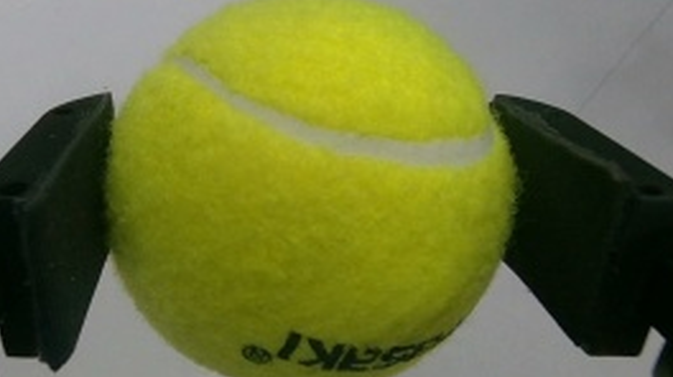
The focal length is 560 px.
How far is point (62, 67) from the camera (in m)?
0.29
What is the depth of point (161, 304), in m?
0.09
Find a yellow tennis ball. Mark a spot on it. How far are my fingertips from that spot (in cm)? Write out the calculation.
Where the fingertips would meet: pixel (289, 157), depth ≈ 10.8 cm
Yellow tennis ball: pixel (312, 187), depth ≈ 7.7 cm
Forward = object depth - fingertip depth = 7.7 - 10.8 = -3.1 cm
Right of the fingertips ≈ 0.2 cm
Down from the fingertips ≈ 0.5 cm
Distance = √(forward² + right² + down²) = √((-3.1)² + 0.2² + 0.5²) = 3.1 cm
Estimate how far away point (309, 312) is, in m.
0.08
